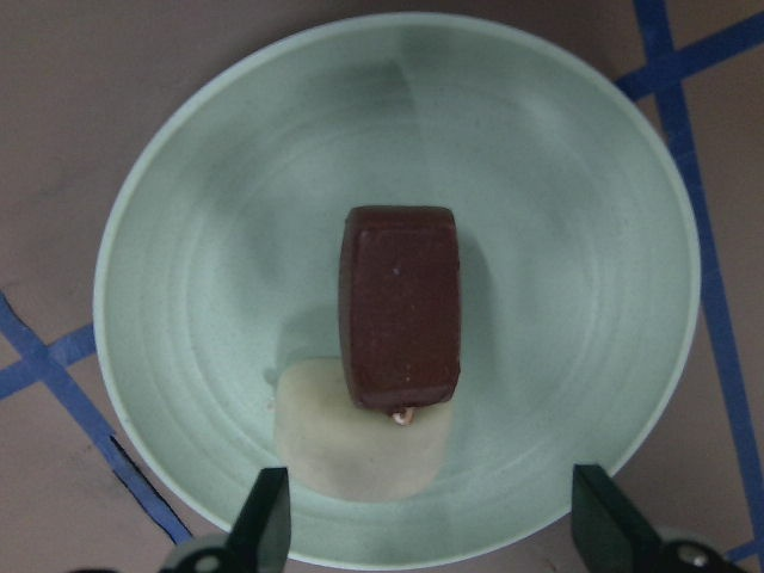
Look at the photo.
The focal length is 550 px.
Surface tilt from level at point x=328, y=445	20 deg
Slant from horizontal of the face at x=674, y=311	49 deg
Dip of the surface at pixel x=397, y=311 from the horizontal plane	9 deg
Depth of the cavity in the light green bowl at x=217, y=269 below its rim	2.4 centimetres
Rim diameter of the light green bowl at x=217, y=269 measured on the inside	19.1 centimetres
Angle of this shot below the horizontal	68 deg
